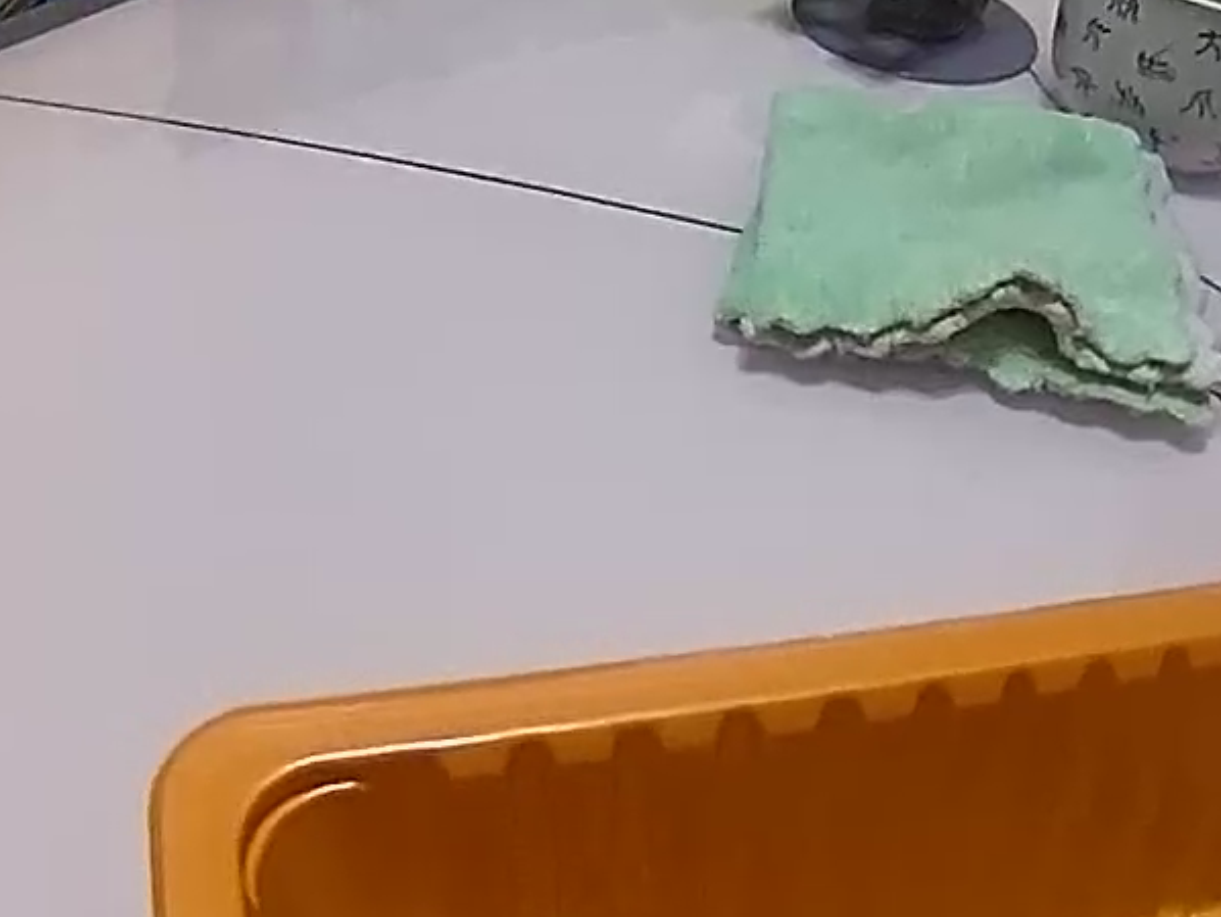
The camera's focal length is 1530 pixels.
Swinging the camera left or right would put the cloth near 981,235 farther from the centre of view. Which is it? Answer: Left.
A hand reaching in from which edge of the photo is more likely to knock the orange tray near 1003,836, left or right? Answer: Right.
